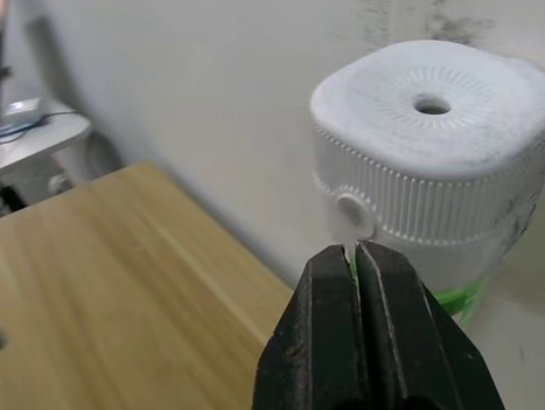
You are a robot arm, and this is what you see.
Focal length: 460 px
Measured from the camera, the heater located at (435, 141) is 3.9 inches away.
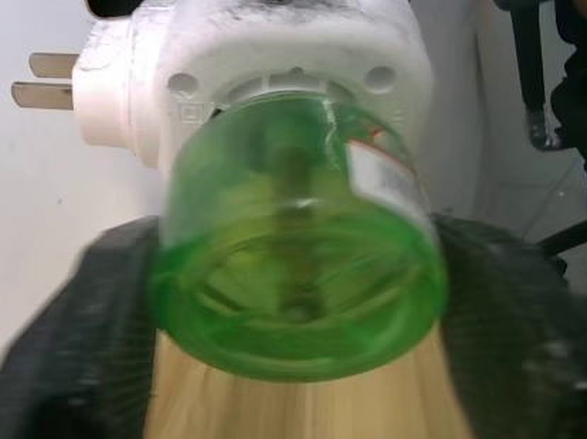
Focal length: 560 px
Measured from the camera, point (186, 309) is 3.2 inches away.
